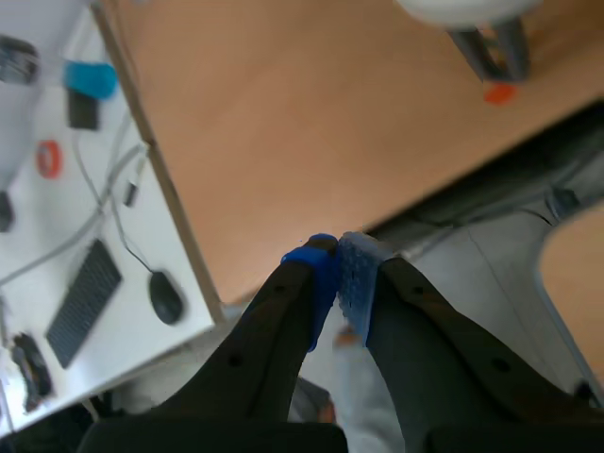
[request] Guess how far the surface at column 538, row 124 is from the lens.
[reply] Looks like 34.0 cm.
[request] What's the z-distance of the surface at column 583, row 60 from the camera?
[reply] I'd estimate 31.6 cm.
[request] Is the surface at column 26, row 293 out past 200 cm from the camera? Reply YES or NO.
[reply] NO.
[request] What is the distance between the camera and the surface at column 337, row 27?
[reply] Close to 44.3 cm.
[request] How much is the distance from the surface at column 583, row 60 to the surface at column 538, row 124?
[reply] roughly 5.8 cm
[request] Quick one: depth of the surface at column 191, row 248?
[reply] The camera is 63.6 cm from the surface at column 191, row 248.
